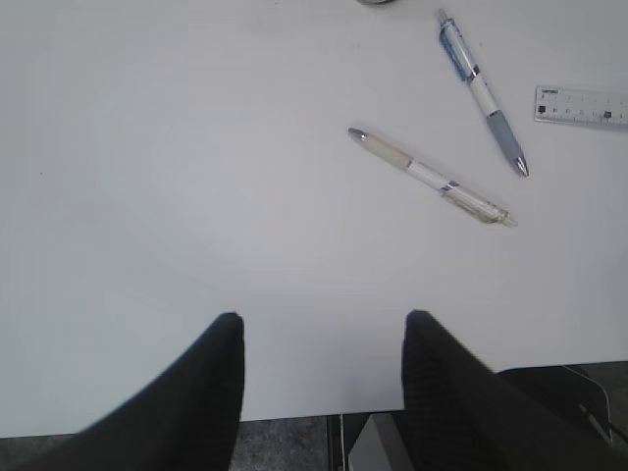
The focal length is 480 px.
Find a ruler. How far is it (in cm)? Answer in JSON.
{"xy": [587, 108], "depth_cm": 38.7}
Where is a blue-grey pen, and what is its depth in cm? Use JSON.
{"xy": [452, 39], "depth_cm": 38.2}
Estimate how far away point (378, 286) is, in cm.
37.2
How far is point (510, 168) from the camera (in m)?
0.382
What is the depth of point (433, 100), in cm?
38.6
